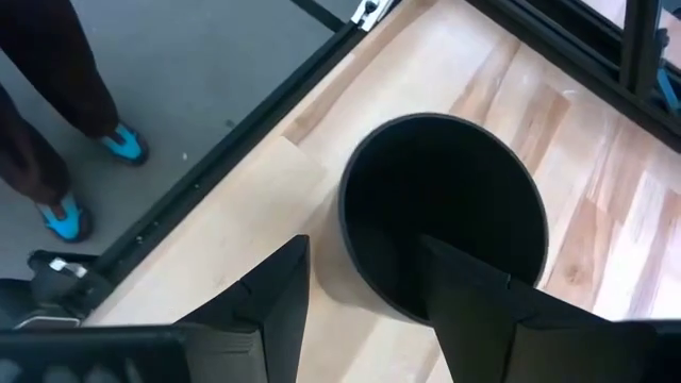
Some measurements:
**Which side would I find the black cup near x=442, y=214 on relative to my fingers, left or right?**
right

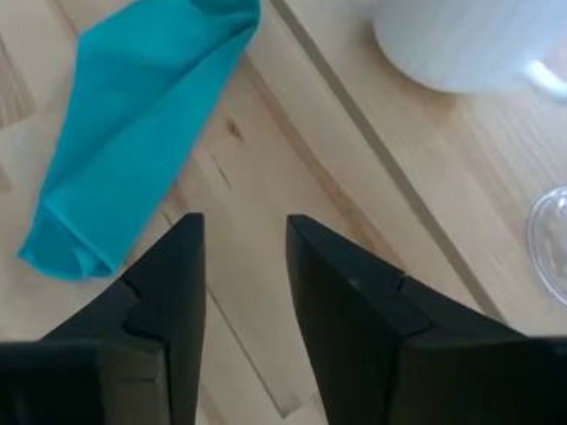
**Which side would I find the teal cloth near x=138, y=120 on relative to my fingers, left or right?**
left

